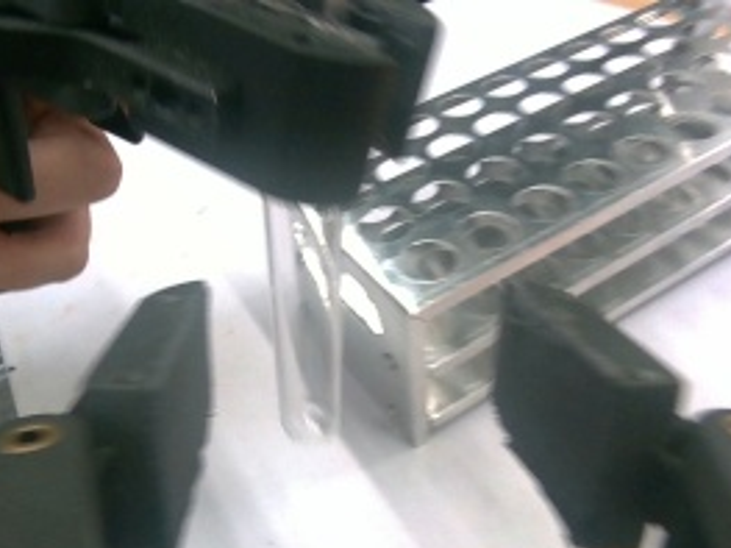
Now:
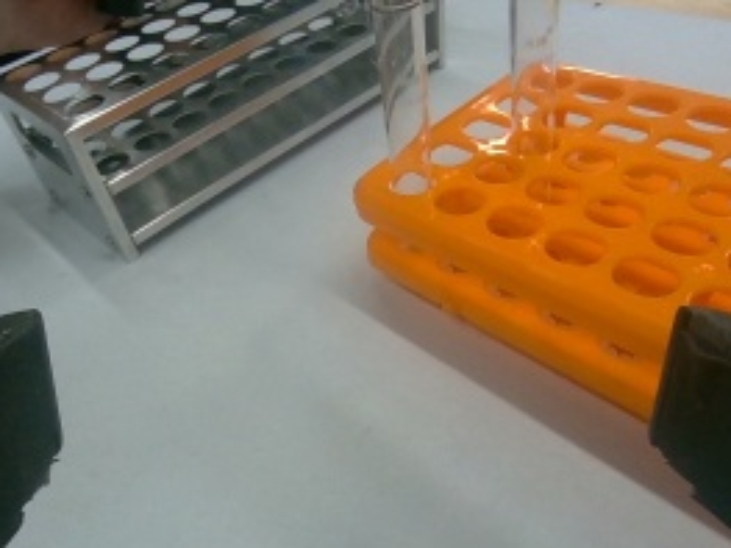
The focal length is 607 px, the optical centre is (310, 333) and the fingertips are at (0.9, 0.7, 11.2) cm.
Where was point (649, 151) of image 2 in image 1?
out of view
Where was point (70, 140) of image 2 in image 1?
[411, 322]
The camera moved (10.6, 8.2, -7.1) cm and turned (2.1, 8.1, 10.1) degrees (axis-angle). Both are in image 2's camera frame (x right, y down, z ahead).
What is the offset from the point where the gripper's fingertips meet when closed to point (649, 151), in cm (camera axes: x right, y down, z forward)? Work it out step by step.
In image 1: out of view, so can't triangulate
Estimated depth ~ 21.2 cm
Right of the camera ~ 12.0 cm
Down from the camera ~ -6.4 cm
Offset = (right, down, depth) - fingertips = (12.0, -6.4, 21.2) - (0.9, 0.7, 11.2) = (11.1, -7.1, 10.0) cm
Between the fingers? no
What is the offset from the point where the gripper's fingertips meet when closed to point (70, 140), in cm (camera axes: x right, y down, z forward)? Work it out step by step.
In image 1: (411, 322)
Lens distortion: small
With the camera's turn undone = (411, 322) rotated by (-2.1, -8.1, -10.1) degrees = (323, 334)
Disparity in x = 323 - 70 = 253 px
Pixels from centre = 323 - 310 = 13 px
Depth = (focal length * move right - pixels from centre * move ahead) / disparity = (607 * 10.6 - 13 * (-7.1)) / 253 = (6434.2 - (-92.3)) / 253 = 6526.5 / 253 = 25.8 cm
Right of the camera = (x - centre x) * depth / focal length = (70 - 310) * 25.8 / 607 = -10.2 cm
Down from the camera = (y - centre y) * depth / focal length = (140 - 333) * 25.8 / 607 = -8.2 cm
Offset = (right, down, depth) - fingertips = (-10.2, -8.2, 25.8) - (0.9, 0.7, 11.2) = (-11.1, -8.9, 14.6) cm
Between the fingers? no
